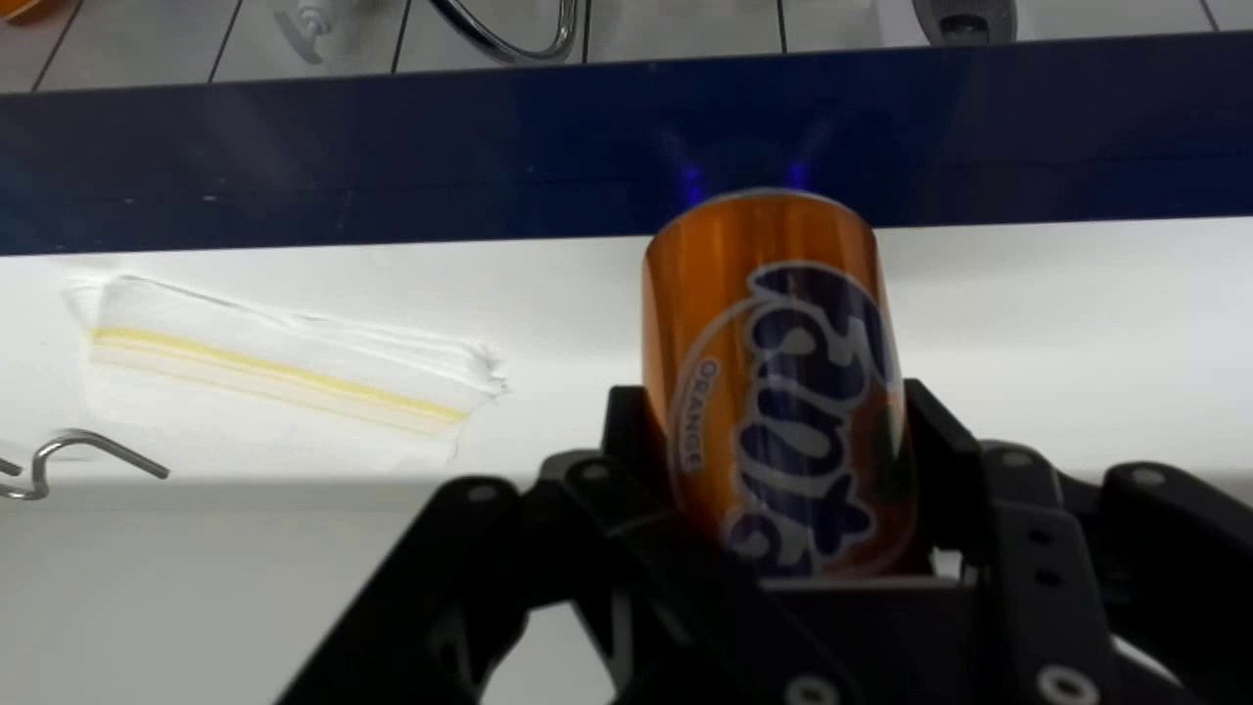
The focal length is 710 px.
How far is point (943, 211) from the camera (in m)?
0.208
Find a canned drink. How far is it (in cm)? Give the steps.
Pixel: (773, 382)
Opposite edges: (649, 410), (899, 372)
Size in pixels = sqrt((899 - 649)^2 + (410 - 372)^2) = 253 px
Actual size ≈ 5.0 cm
Depth = focal length * actual size / size in pixels = 710 * 5.0 / 253 = 14.0 cm
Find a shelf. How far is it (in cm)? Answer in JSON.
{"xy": [1077, 334], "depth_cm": 26.3}
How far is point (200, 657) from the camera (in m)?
0.492
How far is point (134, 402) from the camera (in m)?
0.329
